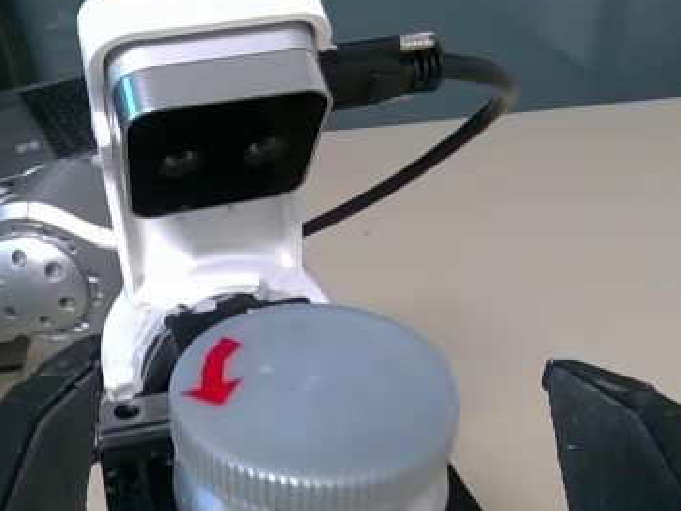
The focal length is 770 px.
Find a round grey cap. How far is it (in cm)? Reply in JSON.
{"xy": [362, 407], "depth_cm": 13.5}
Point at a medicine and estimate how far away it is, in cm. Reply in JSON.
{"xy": [298, 488], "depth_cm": 12.4}
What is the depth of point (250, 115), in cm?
16.4
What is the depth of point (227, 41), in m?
0.163
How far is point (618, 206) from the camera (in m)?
0.587
